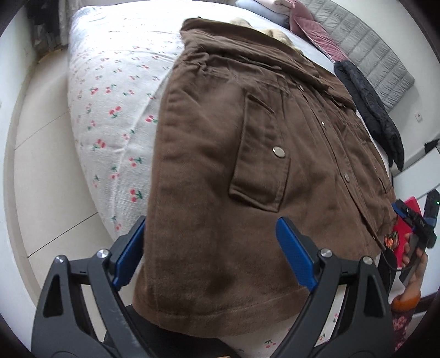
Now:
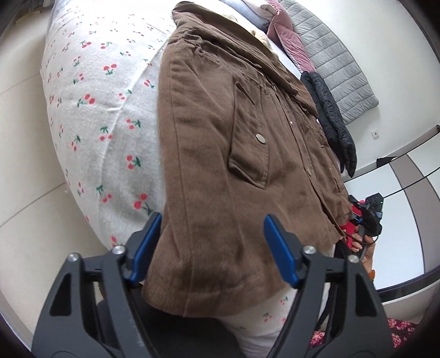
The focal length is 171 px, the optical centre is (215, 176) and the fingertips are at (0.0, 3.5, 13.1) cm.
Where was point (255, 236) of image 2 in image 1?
[252, 266]
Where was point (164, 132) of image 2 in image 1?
[154, 171]
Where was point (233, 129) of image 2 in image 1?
[238, 150]
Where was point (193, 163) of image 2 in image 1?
[170, 202]
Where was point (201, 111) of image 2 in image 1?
[190, 143]
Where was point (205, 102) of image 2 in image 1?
[199, 130]
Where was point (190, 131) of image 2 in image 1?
[173, 168]
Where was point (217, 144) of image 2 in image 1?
[203, 176]
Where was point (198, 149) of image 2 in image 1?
[177, 187]
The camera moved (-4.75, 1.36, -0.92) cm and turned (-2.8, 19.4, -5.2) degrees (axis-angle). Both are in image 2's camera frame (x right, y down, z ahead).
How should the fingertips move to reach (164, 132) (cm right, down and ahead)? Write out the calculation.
Match in image 1: (154, 171)
Lens distortion: small
Corrected for the turn = (154, 171) rotated by (2.8, -19.4, 5.2) degrees = (77, 151)
Shift in x = 77 - 164 = -87 px
Pixels from centre = 77 - 215 = -138 px
Depth = (focal length × move right - pixels from centre × move ahead) / shift = (171 × (-4.75) - (-138) × (-0.92)) / (-87) = (-812.25 - 126.96) / (-87) = -939.21 / (-87) = 10.8 cm
Right of the camera ≈ -3.4 cm
Down from the camera ≈ -2.9 cm
From the fingertips = (right, down, depth) - fingertips = (-3.4, -2.9, 10.8) - (0.0, 3.5, 13.1) = (-3.4, -6.4, -2.3) cm
Would the fingertips close on that exact spot? no
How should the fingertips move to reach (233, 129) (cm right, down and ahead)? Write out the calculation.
Match in image 1: (238, 150)
Lens distortion: small
Corrected for the turn = (238, 150) rotated by (2.8, -19.4, 5.2) degrees = (182, 141)
Shift in x = 182 - 233 = -51 px
Pixels from centre = 182 - 215 = -33 px
Depth = (focal length × move right - pixels from centre × move ahead) / shift = (171 × (-4.75) - (-33) × (-0.92)) / (-51) = (-812.25 - 30.36) / (-51) = -842.61 / (-51) = 16.5 cm
Right of the camera = (x - centre x) × depth / focal length = (233 - 215) × 16.5 / 171 = 1.7 cm
Down from the camera = (y - centre y) × depth / focal length = (129 - 176) × 16.5 / 171 = -4.5 cm
From the fingertips = (right, down, depth) - fingertips = (1.7, -4.5, 16.5) - (0.0, 3.5, 13.1) = (1.7, -8.0, 3.4) cm
Would the fingertips close on that exact spot? no
